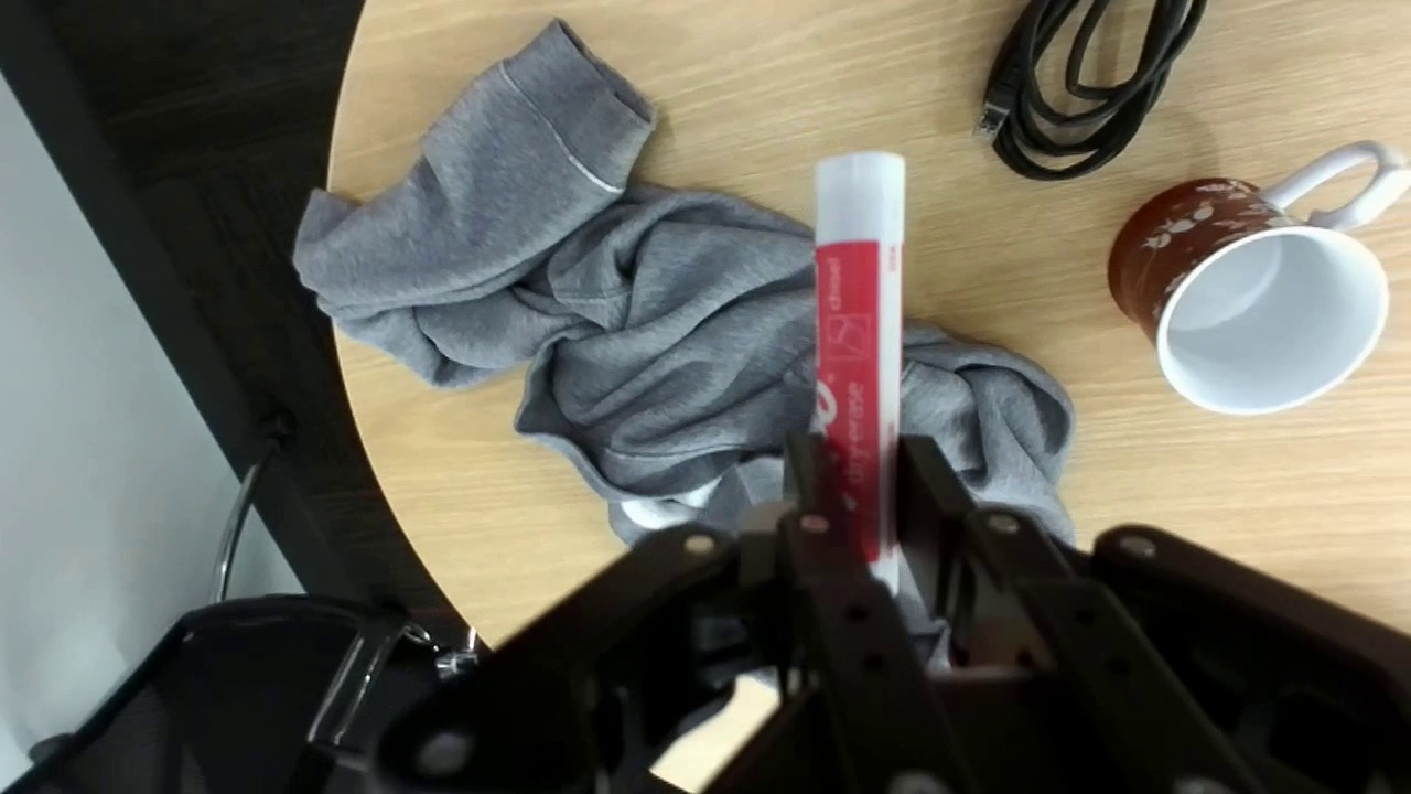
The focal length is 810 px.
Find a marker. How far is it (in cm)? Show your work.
Location: (859, 309)
Edge pixels: (816, 371), (901, 373)
Size in the image = √((901 − 816)² + (373 − 371)²) = 85 px
True size ≈ 1.7 cm
Distance from the camera = focal length × true size ÷ size in the image = 810 × 1.7 ÷ 85 = 16.2 cm
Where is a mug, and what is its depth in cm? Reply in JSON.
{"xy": [1191, 236], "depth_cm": 38.4}
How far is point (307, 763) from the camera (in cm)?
97.7
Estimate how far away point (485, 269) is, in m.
0.447
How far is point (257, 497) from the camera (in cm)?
152.3
